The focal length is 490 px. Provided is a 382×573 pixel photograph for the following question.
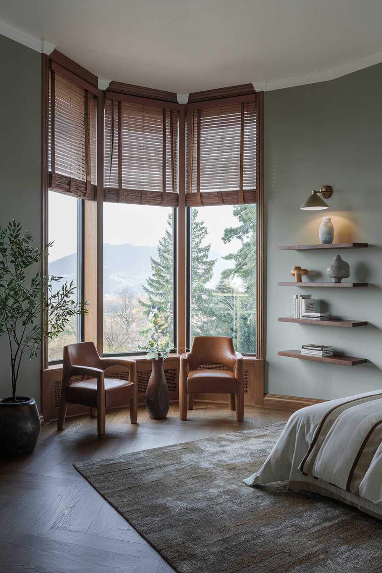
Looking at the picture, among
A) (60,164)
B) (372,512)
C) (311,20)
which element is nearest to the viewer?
(372,512)

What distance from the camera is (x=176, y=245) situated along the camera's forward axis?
19.1ft

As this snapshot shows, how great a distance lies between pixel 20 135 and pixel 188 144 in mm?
2084

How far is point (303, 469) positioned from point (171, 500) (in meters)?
0.84

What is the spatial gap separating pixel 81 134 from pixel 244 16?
2.05 meters

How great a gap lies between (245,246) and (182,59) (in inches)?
82.6

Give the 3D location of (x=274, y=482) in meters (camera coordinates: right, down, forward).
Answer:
(0.57, 1.33, 3.32)

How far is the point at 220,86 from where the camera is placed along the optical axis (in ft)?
18.3

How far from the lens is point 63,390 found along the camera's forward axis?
4.51 meters

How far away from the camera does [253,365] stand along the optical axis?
5484 mm

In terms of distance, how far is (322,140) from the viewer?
203 inches

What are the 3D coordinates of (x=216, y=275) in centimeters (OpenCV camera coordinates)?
(30, -13, 579)

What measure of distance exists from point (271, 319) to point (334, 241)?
1.09 m

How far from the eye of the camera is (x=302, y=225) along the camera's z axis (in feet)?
17.2

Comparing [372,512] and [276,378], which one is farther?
[276,378]

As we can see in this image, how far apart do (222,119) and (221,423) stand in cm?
340

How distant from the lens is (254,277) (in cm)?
564

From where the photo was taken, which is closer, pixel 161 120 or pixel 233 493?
pixel 233 493

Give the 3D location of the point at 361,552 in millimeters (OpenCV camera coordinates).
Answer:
(848, 1325, 2424)

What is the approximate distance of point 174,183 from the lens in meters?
5.78

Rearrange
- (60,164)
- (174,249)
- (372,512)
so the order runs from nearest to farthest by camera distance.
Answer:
(372,512) → (60,164) → (174,249)

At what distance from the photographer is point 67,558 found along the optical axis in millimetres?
2404

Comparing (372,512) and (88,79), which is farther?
(88,79)
